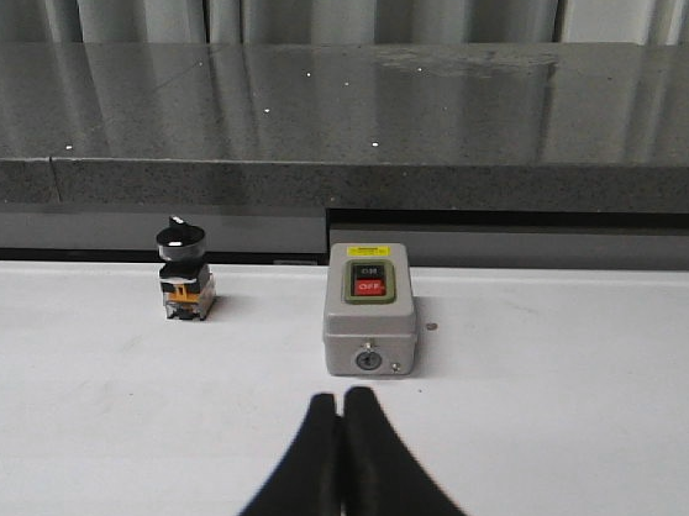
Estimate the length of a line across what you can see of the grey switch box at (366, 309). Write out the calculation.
True span ≈ 5.5 cm
Endpoints: (325, 309), (414, 309)
Span in the image = 414 - 325 = 89 px
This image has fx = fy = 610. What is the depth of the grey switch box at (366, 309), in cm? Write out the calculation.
Depth = focal length · true span / span in the image = 610 · 5.5 / 89 = 37.7 cm
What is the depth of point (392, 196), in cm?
48.8
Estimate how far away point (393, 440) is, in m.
0.09
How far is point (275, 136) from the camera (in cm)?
54.8
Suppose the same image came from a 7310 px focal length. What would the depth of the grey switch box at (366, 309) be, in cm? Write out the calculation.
Depth = focal length · true span / span in the image = 7310 · 5.5 / 89 = 451.7 cm
